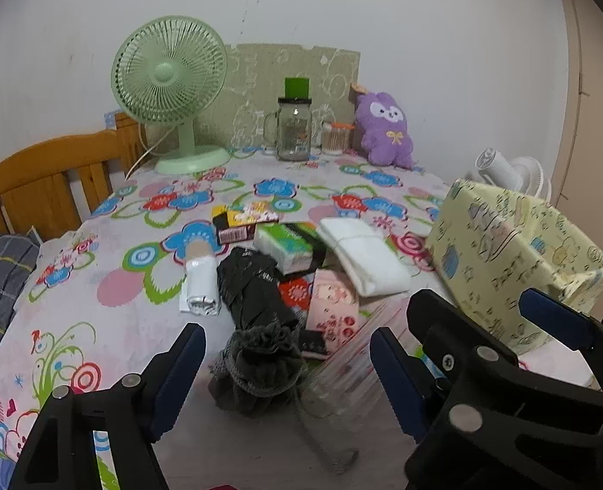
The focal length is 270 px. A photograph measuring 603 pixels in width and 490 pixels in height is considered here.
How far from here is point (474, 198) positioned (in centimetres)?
20.2

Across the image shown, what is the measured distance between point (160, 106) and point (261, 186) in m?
0.24

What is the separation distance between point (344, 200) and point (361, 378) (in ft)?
0.99

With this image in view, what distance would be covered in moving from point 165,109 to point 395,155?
49.9 cm

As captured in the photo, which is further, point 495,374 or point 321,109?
point 321,109

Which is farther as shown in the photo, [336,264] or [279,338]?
[336,264]

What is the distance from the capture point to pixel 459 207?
0.22 m

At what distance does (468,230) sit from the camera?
0.21 meters

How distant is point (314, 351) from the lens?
0.586 feet

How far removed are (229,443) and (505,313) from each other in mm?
213

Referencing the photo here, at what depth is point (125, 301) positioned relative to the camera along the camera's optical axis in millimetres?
207

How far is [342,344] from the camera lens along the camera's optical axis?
167 mm

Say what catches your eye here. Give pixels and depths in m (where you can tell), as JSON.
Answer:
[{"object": "green tissue pack", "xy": [283, 244], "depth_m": 0.229}, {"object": "green lid", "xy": [297, 87], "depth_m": 0.487}, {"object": "dark grey mesh pouf", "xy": [260, 366]}, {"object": "small orange-lidded jar", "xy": [336, 138], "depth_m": 0.606}, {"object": "wooden headboard", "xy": [44, 183]}, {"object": "pink packet", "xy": [333, 305], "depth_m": 0.211}]

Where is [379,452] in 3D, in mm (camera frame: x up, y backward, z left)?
(-124, -121, -49)

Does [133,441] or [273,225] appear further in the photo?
[273,225]

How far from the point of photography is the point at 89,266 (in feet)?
0.79

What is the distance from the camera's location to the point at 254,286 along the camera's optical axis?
0.636 feet

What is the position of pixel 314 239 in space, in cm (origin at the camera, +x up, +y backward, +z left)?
(0.5, -25.3, -1.3)
